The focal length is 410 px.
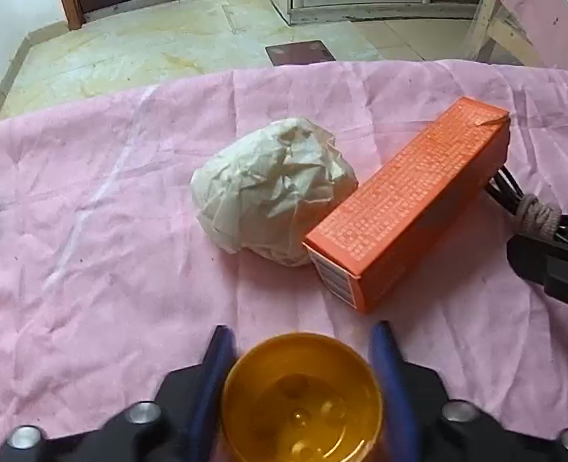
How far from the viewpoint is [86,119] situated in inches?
7.23

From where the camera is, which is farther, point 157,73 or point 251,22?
point 251,22

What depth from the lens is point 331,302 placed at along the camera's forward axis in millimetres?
130

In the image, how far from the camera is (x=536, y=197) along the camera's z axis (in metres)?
0.14

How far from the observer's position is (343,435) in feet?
0.31

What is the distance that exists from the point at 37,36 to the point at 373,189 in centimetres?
250.2

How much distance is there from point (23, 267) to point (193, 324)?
0.255ft

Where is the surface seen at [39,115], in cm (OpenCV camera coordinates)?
(-13.4, -6.3, 18.7)

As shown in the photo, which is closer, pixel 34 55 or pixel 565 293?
pixel 565 293

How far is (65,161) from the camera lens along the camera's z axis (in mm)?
171

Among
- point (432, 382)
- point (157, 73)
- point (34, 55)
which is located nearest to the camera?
point (432, 382)

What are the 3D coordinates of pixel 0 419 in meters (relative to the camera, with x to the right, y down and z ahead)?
(-0.097, 0.063, 0.102)

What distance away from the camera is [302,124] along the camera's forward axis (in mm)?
139

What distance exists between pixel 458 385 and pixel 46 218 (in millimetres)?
169

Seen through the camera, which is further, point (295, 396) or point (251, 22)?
point (251, 22)

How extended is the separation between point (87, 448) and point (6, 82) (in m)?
2.14

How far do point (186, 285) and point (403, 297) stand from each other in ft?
0.24

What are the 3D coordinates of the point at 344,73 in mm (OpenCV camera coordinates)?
(30, -80, 194)

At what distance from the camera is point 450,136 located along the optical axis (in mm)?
132

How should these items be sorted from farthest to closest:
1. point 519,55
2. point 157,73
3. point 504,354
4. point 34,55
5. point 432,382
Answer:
point 34,55, point 157,73, point 519,55, point 504,354, point 432,382

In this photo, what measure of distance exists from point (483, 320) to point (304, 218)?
0.231ft

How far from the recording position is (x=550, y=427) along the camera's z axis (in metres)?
0.10

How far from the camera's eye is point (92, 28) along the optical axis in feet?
6.15
